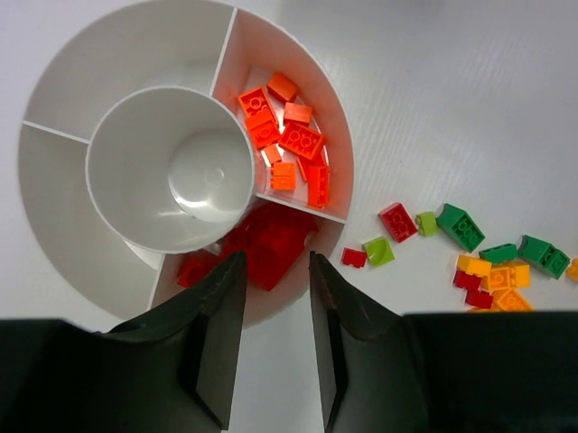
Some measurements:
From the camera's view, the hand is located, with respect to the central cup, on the right.
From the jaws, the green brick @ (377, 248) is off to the right as seen in the photo.
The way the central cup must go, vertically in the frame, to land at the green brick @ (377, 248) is down.
